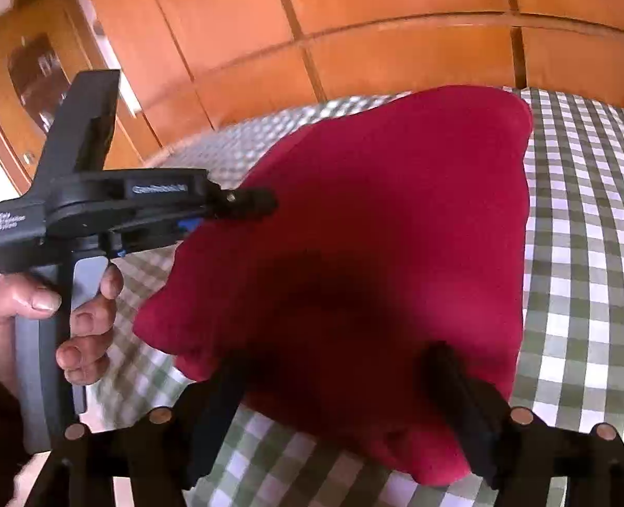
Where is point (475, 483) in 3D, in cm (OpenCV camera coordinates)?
(7.1, 10.3, 10.1)

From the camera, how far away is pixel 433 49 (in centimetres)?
42.6

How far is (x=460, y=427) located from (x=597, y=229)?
0.211 metres

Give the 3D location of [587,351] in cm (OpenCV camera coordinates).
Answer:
(15.3, 5.3, 12.2)

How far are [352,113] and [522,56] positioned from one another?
0.301 meters

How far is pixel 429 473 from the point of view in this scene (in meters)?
0.099

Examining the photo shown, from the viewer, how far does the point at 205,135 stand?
2.356ft

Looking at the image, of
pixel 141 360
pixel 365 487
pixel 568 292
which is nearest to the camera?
pixel 365 487

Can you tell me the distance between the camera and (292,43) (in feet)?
1.827

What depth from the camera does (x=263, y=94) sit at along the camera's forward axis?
2.260ft

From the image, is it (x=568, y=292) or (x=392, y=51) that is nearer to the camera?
(x=568, y=292)

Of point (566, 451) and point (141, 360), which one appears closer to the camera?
point (566, 451)

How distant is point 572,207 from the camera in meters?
0.195

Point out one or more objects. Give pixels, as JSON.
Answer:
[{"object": "red cloth", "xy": [369, 247]}]

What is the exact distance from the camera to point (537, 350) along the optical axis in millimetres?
138

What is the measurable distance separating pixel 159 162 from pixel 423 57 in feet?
2.053

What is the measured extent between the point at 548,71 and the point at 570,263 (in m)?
0.384

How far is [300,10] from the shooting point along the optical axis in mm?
490
